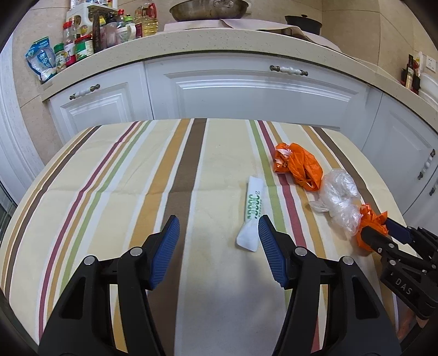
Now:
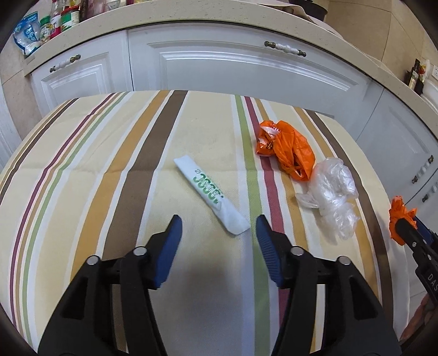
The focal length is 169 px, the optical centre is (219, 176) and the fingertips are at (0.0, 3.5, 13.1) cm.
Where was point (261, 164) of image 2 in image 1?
[279, 180]
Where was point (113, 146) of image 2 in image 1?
[149, 171]
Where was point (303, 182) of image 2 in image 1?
[315, 192]
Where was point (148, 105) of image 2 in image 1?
[173, 133]
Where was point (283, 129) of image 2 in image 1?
[294, 150]
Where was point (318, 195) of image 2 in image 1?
[327, 201]
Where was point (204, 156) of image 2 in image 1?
[233, 177]
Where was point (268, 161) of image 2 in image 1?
[284, 177]
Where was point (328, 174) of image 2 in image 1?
[334, 182]
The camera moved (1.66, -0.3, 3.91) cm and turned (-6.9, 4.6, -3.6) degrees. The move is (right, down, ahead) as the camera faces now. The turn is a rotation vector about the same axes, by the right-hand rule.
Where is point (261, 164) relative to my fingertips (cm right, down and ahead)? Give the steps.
Same point in image 1: (279, 180)
Lens distortion: small
With the camera's turn undone = (279, 180) rotated by (6.9, -4.6, 3.6) degrees = (265, 163)
Shift in x = 265 - 261 = 4 px, too small to triangulate
Depth by eye: about 19.2 cm
Right of the camera: about 4.9 cm
Down from the camera: about -1.5 cm
Offset = (right, down, depth) - fingertips = (4.9, -1.5, 19.2) - (0.0, 3.5, 13.1) = (4.9, -5.0, 6.1) cm
Would the fingertips close on that exact spot? no
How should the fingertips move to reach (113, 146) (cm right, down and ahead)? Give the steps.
Same point in image 1: (149, 171)
Lens distortion: too large to triangulate
Depth by eye: about 18.9 cm
Right of the camera: about -14.0 cm
Down from the camera: about -4.0 cm
Offset = (right, down, depth) - fingertips = (-14.0, -4.0, 18.9) - (0.0, 3.5, 13.1) = (-14.0, -7.5, 5.8) cm
Would the fingertips close on that exact spot? no
